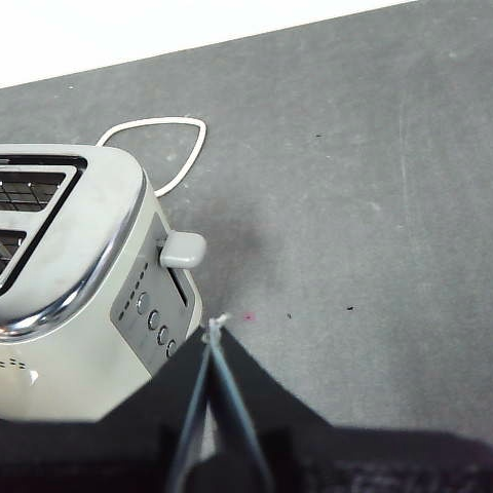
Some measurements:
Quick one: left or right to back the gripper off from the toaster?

right

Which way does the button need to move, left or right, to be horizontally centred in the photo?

right

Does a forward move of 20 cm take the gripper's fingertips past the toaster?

Yep.

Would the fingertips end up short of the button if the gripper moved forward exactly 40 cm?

Nope.

